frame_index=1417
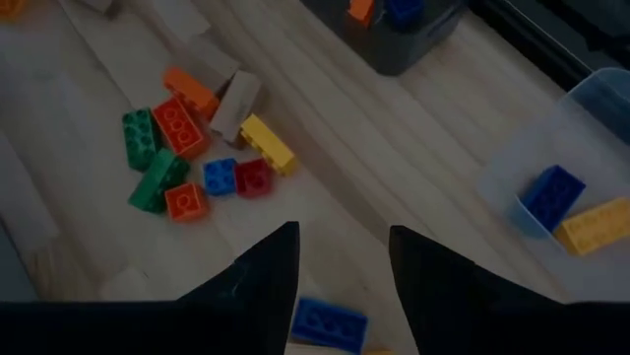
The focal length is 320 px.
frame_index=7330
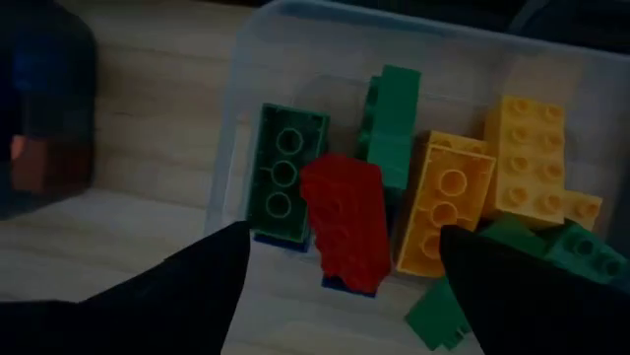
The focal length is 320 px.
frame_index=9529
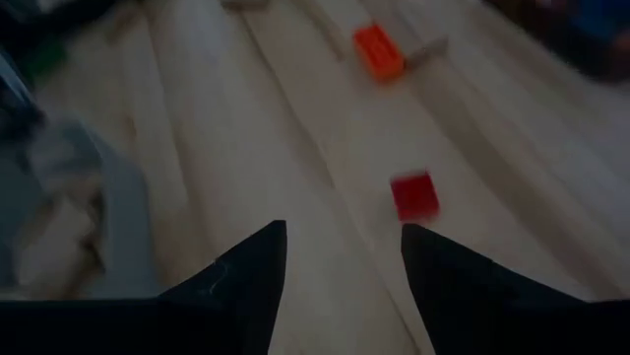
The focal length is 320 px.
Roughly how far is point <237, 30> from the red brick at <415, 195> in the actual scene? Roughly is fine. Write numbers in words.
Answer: Thirty-four centimetres.
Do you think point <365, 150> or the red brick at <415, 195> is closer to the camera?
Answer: The red brick at <415, 195>.
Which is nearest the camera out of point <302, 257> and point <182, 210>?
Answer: Point <302, 257>.
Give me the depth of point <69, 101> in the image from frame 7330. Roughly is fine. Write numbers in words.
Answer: Nineteen centimetres.
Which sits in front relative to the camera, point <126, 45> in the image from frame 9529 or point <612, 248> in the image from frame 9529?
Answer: Point <612, 248> in the image from frame 9529.
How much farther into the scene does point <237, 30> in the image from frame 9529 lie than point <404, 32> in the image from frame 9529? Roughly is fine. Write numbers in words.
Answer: Eight centimetres.
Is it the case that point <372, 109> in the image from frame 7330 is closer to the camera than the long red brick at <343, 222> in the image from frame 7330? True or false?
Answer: False.
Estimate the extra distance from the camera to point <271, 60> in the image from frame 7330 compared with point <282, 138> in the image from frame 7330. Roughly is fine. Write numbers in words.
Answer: Five centimetres.
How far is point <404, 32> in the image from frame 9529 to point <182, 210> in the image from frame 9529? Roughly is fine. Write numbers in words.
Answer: Thirty centimetres.
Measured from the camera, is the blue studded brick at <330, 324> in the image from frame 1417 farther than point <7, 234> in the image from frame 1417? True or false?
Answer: False.
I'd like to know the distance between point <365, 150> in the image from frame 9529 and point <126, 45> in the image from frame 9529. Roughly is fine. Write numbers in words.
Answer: Forty-one centimetres.
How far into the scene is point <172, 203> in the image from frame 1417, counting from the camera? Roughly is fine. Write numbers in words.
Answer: Thirty-two centimetres.
